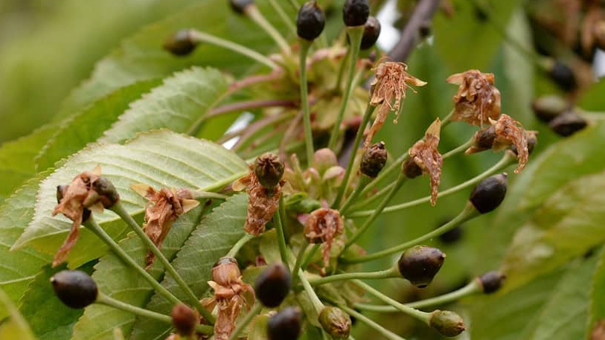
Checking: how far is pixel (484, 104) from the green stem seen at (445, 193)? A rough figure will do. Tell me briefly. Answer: Around 2 cm, point to point.
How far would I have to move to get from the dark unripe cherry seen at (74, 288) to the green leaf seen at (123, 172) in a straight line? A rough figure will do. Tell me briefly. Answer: The distance is about 3 cm.
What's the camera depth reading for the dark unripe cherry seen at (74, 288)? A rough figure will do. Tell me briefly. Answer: Its depth is about 21 cm.
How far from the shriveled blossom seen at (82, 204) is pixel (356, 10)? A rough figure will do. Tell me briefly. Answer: Straight line: 6 cm.
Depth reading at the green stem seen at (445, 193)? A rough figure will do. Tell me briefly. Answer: About 23 cm.
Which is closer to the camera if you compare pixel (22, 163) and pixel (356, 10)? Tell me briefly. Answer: Pixel (356, 10) is closer.
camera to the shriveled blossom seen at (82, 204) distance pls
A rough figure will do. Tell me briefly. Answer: The camera is 21 cm from the shriveled blossom seen at (82, 204).
